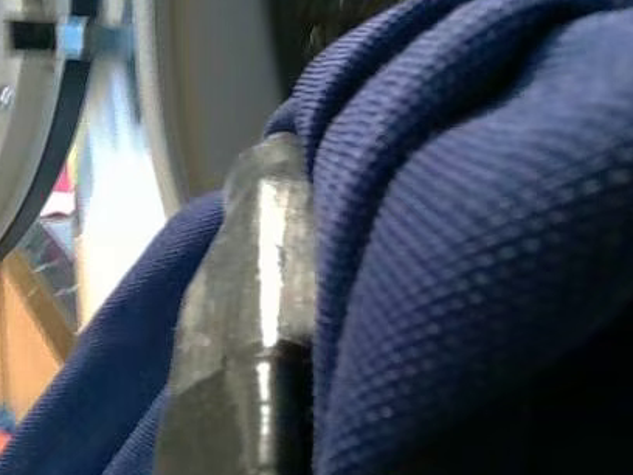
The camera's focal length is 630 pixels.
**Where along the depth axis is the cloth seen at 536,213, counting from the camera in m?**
0.055

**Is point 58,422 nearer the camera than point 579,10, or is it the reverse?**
point 579,10

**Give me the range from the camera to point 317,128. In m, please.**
0.064

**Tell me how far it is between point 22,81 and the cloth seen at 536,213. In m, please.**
0.264

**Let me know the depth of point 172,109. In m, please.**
0.260

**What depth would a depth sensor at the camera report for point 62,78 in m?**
0.264

